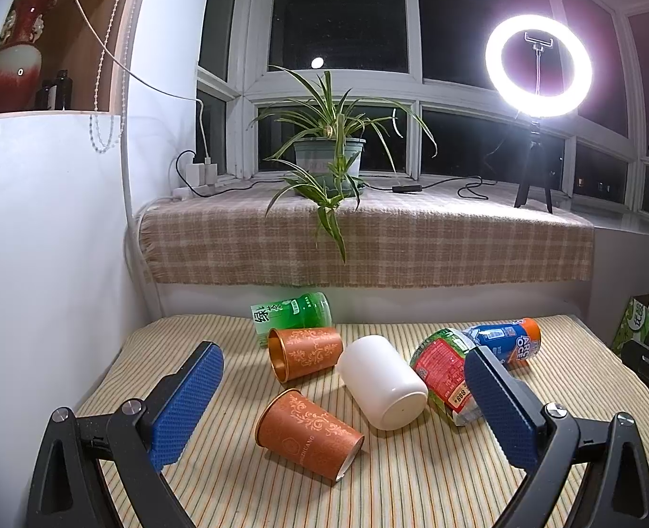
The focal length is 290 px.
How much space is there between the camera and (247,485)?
8.30 inches

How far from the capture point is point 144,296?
0.52 meters

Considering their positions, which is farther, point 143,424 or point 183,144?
point 183,144

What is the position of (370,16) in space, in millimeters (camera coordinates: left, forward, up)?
(-177, 908, 1055)

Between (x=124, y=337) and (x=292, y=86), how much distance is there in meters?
1.05

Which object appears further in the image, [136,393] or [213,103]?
[213,103]

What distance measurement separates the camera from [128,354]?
0.38m

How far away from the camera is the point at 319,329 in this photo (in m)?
0.38

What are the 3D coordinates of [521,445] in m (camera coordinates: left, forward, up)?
(-0.057, 0.059, -0.053)

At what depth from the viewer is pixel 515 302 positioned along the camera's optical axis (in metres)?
0.49

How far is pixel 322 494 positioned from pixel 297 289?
335 millimetres

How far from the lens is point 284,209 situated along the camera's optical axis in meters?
0.45

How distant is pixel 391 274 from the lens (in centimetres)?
47.8

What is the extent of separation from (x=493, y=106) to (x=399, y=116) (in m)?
0.45

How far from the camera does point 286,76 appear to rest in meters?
1.01

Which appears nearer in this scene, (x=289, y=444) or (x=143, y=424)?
(x=143, y=424)

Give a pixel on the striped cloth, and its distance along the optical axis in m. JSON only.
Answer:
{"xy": [388, 510], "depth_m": 0.186}

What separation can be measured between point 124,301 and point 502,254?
69.9 centimetres
